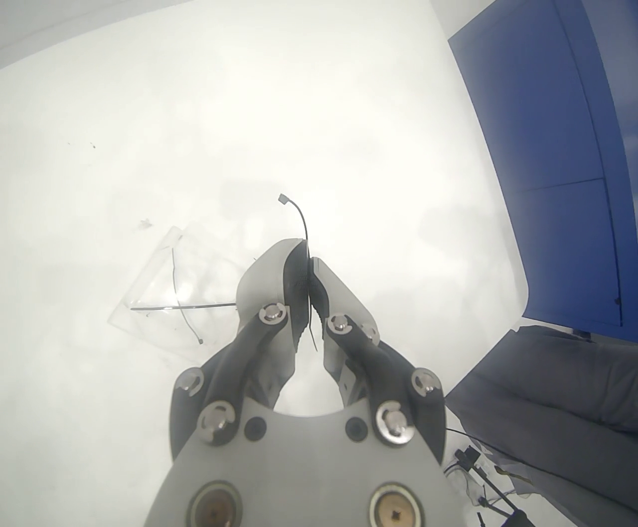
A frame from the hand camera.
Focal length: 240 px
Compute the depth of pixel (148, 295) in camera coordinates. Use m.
0.227m
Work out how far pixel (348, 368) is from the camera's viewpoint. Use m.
0.081m
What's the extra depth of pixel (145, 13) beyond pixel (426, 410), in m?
0.143m
